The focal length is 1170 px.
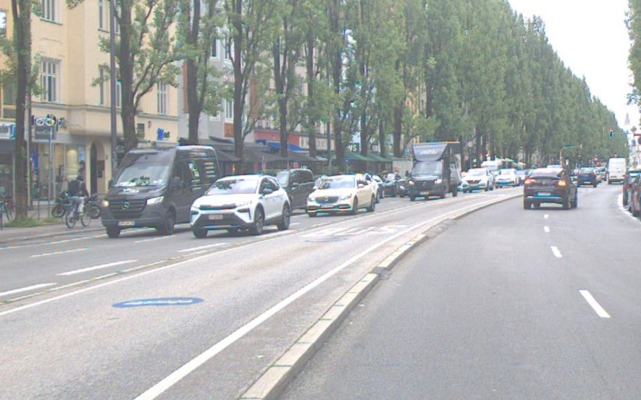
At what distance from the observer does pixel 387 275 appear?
16.7m

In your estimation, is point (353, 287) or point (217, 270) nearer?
point (353, 287)

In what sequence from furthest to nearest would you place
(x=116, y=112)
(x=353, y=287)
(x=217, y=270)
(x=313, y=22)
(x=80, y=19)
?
(x=313, y=22)
(x=80, y=19)
(x=116, y=112)
(x=217, y=270)
(x=353, y=287)

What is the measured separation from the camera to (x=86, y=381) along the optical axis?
8.53m

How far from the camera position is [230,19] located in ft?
222

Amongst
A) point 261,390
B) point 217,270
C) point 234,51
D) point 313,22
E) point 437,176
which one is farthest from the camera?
point 234,51

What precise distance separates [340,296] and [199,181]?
2531cm

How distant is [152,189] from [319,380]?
27964 millimetres

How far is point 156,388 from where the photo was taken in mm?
8098

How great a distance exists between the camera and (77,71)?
60229mm

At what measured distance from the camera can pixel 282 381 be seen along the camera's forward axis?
822cm

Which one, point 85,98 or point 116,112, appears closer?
point 116,112

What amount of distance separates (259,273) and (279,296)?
3.23 meters

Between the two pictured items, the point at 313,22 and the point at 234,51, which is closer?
the point at 313,22

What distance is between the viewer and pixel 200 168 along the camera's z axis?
1524 inches

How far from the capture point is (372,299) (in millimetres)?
13860

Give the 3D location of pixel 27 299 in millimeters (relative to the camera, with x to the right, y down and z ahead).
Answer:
(-3654, 1191, 15429)

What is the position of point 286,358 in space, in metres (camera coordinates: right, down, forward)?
(-0.25, 1.16, 9.10)

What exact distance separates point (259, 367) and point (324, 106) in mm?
65688

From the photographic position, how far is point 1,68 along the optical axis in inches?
2143

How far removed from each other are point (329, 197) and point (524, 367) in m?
37.0

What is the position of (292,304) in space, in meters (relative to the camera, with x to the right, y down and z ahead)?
(-0.29, 1.08, 12.86)

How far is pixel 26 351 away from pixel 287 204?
25.5 metres
